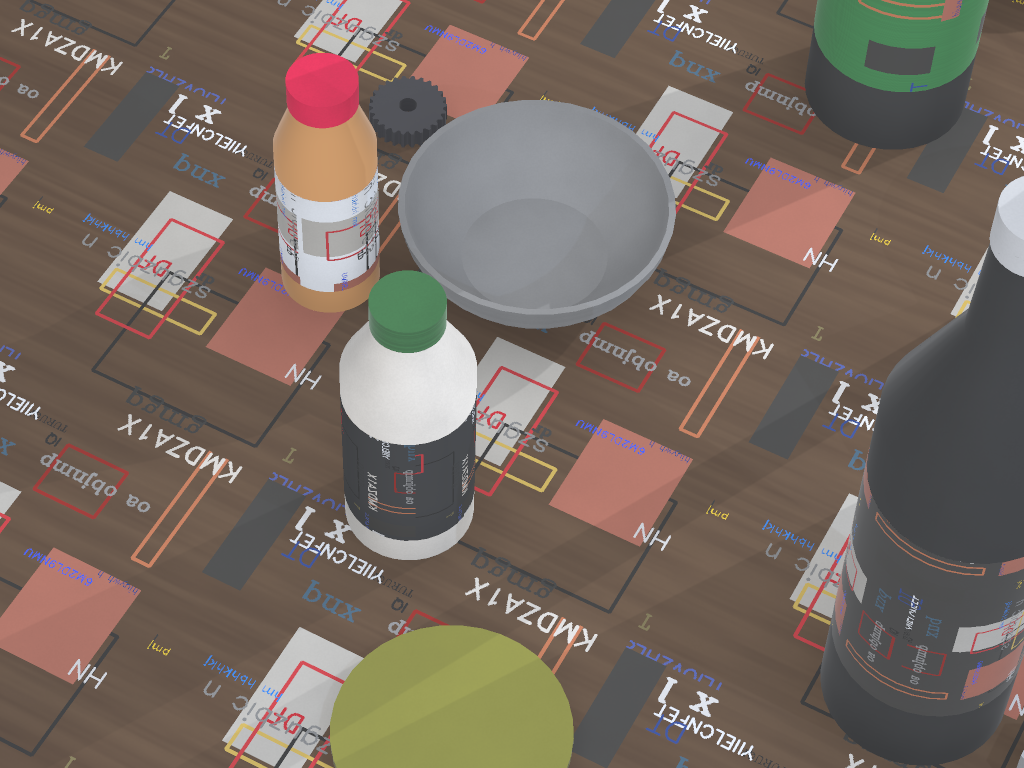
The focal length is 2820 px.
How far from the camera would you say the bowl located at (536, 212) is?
1279 millimeters.

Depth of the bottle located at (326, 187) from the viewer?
1178 millimeters.

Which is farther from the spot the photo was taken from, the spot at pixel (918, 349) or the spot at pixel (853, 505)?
The spot at pixel (853, 505).

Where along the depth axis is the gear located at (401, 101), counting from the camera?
1311 millimeters.

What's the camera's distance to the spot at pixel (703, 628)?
1157 millimeters.

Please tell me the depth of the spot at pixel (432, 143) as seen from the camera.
1255 millimeters.

